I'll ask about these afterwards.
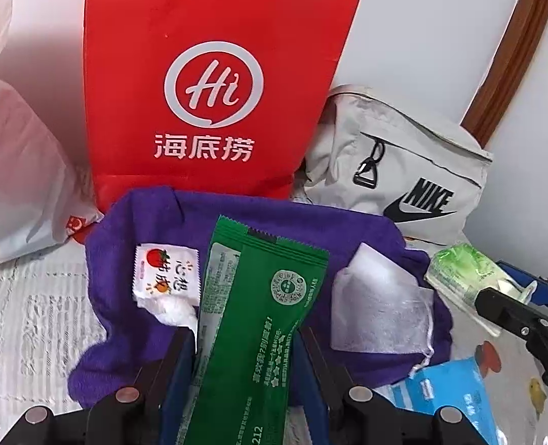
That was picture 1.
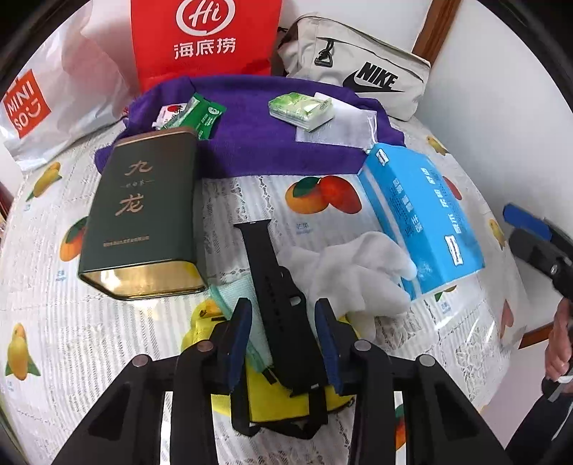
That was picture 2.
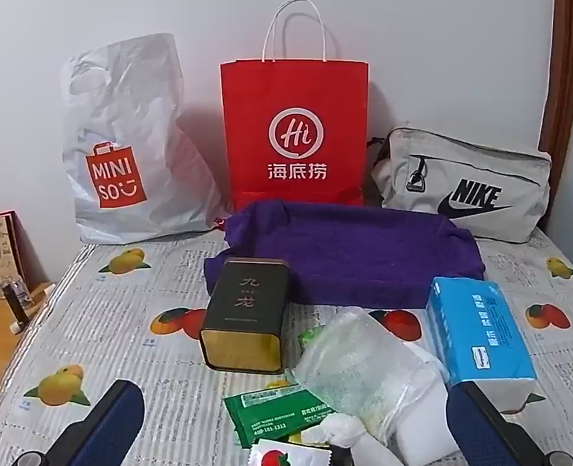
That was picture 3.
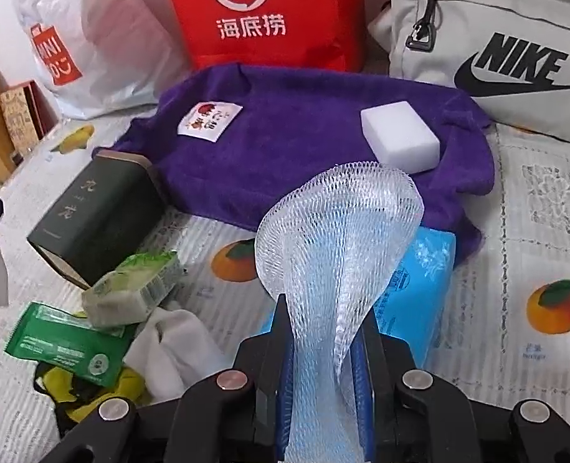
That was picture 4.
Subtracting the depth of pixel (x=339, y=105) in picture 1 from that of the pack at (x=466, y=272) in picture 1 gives -7.5 inches.
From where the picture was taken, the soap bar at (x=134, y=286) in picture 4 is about 9.4 inches away.
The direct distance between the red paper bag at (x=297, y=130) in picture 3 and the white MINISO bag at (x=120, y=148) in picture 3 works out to 10.6 inches.
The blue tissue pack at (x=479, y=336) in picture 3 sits 12.2 inches from the camera.
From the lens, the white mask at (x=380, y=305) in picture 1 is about 12.1 inches away.
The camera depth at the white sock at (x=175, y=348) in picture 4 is 8.7 inches.
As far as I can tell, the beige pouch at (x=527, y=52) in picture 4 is 11.4 inches from the camera.
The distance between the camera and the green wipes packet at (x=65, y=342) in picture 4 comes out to 9.7 inches.
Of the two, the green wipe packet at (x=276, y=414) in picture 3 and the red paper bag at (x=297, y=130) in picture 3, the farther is the red paper bag.
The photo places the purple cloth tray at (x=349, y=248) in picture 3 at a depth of 21.6 inches.
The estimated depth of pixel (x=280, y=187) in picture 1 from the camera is 14.2 inches.
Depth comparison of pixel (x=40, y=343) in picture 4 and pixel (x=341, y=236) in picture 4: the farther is pixel (x=40, y=343) in picture 4.
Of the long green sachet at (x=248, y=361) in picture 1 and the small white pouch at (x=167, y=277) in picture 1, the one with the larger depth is the small white pouch.
